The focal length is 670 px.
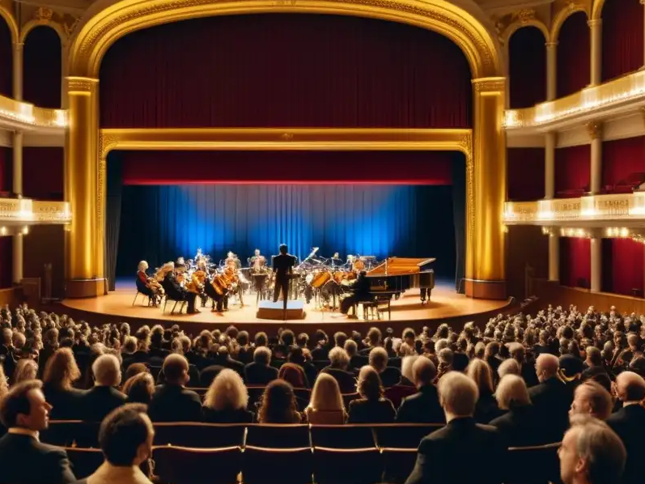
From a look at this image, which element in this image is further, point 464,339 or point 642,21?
point 642,21

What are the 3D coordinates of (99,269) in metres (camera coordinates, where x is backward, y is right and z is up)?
(-20.55, -6.91, -0.84)

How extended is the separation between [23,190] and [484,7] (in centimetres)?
1545

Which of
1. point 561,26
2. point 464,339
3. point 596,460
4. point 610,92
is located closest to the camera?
point 596,460

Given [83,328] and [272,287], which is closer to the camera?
[83,328]

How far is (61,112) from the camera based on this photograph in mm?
20009

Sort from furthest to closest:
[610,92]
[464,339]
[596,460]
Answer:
1. [610,92]
2. [464,339]
3. [596,460]

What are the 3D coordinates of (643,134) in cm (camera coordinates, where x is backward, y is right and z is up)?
(-1788, 833, 279)

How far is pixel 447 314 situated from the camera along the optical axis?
54.5ft

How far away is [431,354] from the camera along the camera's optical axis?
8.71 meters

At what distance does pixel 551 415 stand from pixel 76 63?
18425 mm

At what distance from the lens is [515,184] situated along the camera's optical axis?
2141 centimetres

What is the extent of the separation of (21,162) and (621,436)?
1982cm

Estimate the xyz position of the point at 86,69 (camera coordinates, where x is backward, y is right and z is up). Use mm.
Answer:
(-20097, -7221, 5279)

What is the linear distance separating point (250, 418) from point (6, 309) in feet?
31.0

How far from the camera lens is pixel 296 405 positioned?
5.84 m

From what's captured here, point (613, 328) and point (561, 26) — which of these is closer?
point (613, 328)

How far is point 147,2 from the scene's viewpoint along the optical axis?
20.2 metres

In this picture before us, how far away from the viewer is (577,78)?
20008mm

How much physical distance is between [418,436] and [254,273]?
41.7 feet

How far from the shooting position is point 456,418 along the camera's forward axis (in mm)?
4251

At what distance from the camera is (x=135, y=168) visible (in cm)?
2135

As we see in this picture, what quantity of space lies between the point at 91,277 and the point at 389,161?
9953 mm
